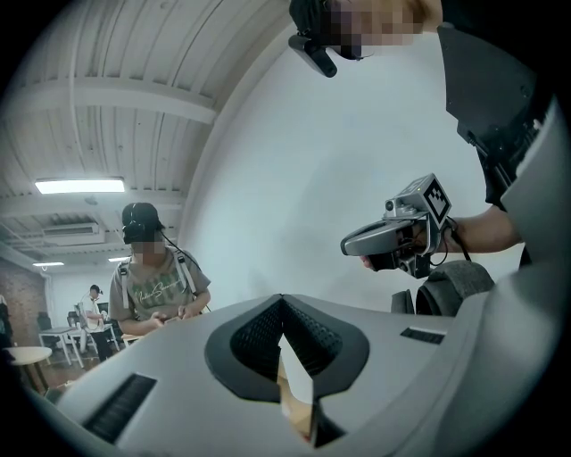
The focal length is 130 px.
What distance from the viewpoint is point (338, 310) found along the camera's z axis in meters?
0.071

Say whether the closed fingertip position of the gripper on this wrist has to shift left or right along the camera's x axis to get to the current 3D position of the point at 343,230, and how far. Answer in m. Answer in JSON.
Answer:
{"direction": "right", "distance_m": 0.223}

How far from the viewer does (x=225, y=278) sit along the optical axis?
1.217 m

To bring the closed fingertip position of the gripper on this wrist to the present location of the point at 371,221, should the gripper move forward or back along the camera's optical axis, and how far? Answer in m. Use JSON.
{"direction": "forward", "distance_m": 0.323}

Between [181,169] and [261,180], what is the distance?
76.85 inches

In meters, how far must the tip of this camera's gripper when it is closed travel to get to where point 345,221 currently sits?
0.458

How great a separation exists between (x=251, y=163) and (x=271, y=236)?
531 millimetres

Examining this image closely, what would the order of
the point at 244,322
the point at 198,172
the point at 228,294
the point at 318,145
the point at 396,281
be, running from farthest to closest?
the point at 198,172
the point at 228,294
the point at 318,145
the point at 396,281
the point at 244,322

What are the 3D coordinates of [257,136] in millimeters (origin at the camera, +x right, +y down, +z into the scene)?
(-191, -641, 830)

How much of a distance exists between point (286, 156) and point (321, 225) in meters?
0.414

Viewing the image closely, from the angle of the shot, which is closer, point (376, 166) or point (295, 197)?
point (376, 166)

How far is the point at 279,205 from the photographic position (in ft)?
2.358

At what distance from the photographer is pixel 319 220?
0.572 m

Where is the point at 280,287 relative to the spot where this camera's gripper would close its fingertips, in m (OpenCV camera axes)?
(-0.032, 0.297, 0.629)

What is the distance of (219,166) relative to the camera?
3.937 feet

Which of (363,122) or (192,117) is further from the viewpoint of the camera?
(192,117)

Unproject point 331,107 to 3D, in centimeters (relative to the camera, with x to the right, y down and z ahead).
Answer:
(22.1, -56.7, 49.3)

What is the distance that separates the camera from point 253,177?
2.819 ft

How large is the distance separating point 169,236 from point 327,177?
4.212m

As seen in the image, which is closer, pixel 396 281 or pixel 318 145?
pixel 396 281

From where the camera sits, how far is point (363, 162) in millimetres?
441

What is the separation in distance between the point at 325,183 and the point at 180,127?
1.929m

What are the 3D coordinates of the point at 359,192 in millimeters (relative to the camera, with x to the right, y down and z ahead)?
(282, -132, 459)

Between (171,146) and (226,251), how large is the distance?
1691 mm

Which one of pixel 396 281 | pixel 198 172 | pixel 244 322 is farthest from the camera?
pixel 198 172

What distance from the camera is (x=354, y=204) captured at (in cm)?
47.4

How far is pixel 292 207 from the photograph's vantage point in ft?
2.183
